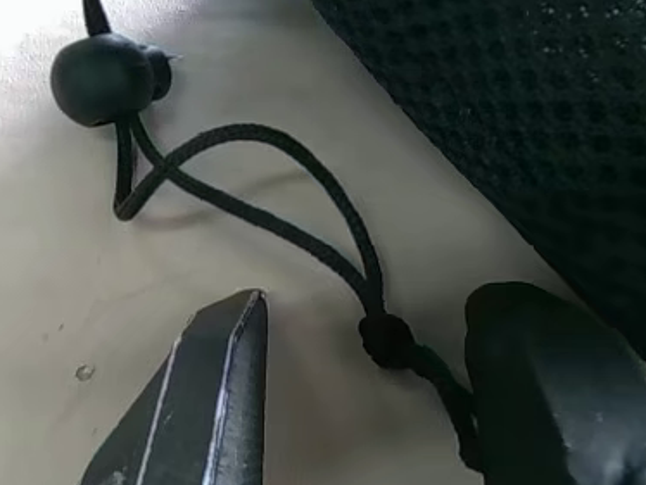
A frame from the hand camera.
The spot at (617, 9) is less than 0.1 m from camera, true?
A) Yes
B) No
A
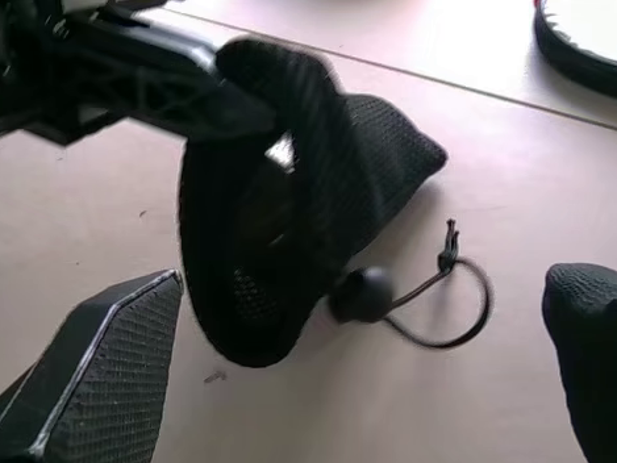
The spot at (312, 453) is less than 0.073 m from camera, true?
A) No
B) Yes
A
